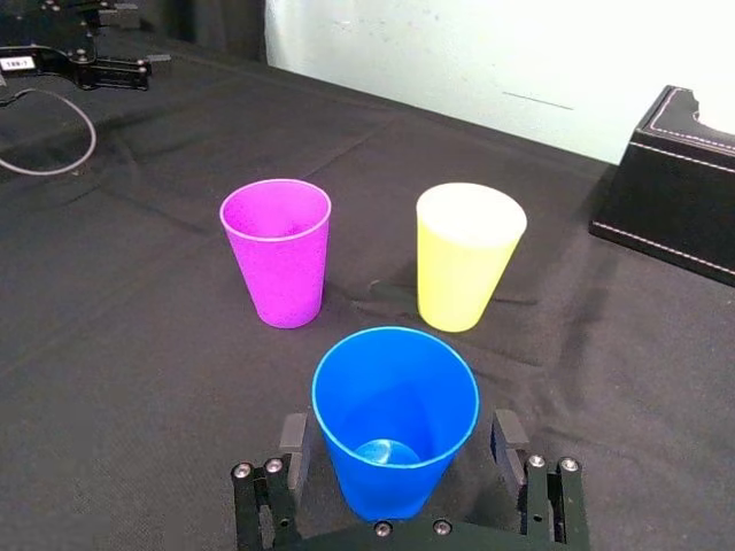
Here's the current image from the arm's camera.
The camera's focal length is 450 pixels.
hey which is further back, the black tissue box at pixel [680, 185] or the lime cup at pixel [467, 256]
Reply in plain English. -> The black tissue box is the more distant one.
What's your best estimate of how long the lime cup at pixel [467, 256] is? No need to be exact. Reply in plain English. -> It measures roughly 95 millimeters.
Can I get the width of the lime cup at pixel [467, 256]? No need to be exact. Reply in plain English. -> The lime cup at pixel [467, 256]: about 54 millimeters.
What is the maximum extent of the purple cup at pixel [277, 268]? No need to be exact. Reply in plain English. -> 95 millimeters end to end.
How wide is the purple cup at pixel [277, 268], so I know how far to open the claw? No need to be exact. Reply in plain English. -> 54 millimeters
